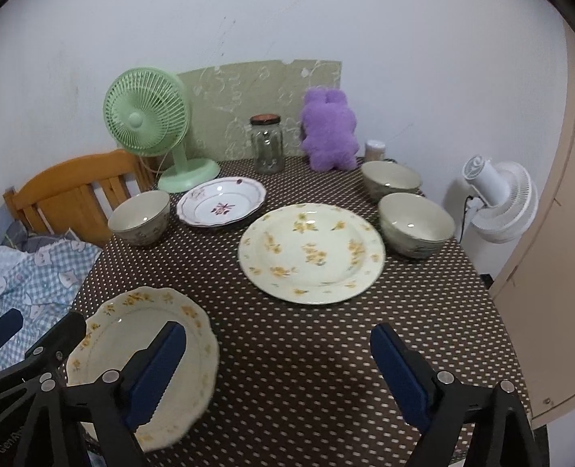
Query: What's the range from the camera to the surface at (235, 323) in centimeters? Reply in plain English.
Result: About 29.1 cm.
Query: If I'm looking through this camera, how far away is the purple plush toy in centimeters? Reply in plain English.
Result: The camera is 55.6 cm from the purple plush toy.
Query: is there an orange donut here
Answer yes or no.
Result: no
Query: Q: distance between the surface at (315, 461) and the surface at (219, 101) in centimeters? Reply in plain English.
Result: About 74.8 cm apart.
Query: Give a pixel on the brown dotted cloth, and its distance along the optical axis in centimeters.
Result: (299, 343), 26.8 cm
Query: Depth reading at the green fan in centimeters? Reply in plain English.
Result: About 39.4 cm from the camera.
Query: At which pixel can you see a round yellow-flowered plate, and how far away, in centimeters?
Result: (312, 254), 37.3 cm
